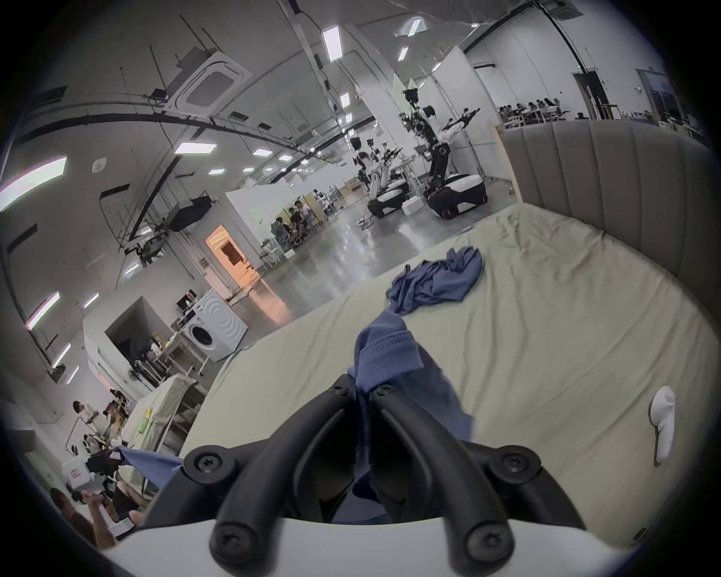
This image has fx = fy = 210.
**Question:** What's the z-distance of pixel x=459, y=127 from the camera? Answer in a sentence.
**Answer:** Pixel x=459, y=127 sits 1625 millimeters from the camera.

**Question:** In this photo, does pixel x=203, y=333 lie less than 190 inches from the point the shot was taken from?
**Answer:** Yes

